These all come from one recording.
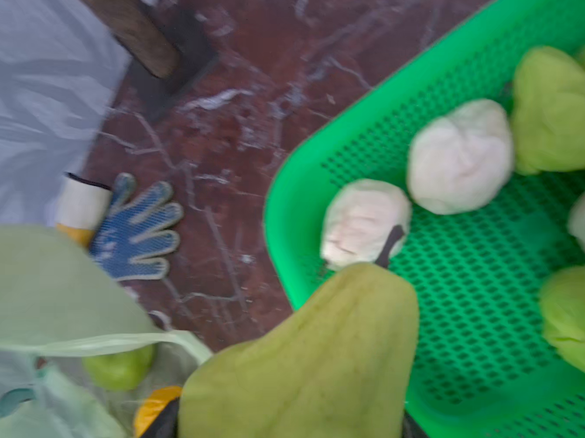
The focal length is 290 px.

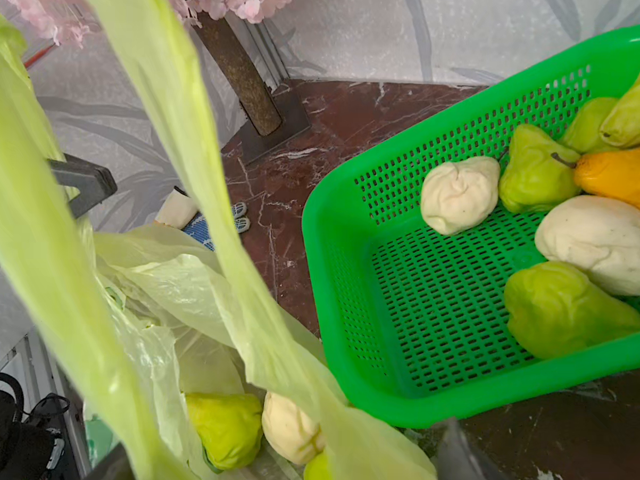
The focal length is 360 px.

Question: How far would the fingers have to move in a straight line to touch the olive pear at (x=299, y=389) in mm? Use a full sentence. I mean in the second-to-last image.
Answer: From the fingertips, the distance to the olive pear at (x=299, y=389) comes to 22 mm.

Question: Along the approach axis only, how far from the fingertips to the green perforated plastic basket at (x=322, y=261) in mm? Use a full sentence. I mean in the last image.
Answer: Only counting the approach direction, the green perforated plastic basket at (x=322, y=261) is forward of the fingertip plane by 239 mm.

